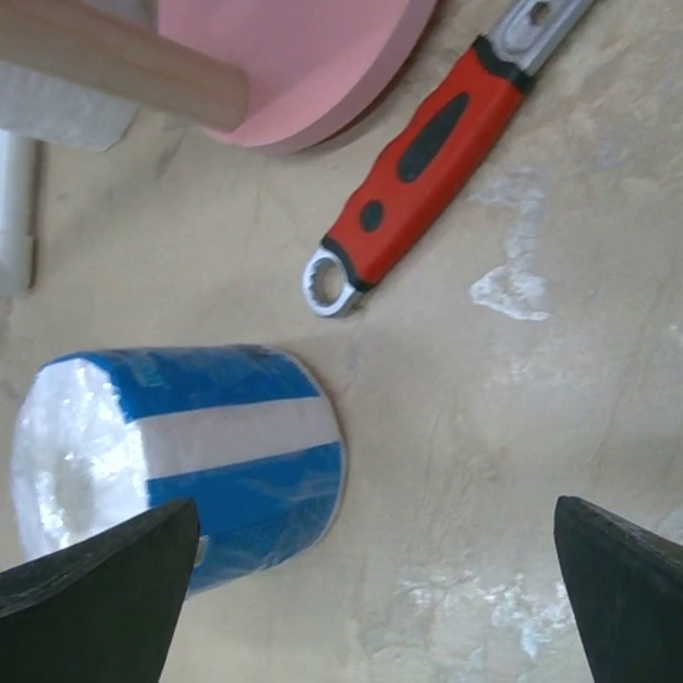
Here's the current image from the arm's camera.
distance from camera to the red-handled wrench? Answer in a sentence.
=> The camera sees the red-handled wrench at a depth of 24.3 centimetres.
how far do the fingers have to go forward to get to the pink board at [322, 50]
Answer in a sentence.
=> The pink board lies ahead of the gripper tips, along the gripper axis, by 18.9 centimetres.
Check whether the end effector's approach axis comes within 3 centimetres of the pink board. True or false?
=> false
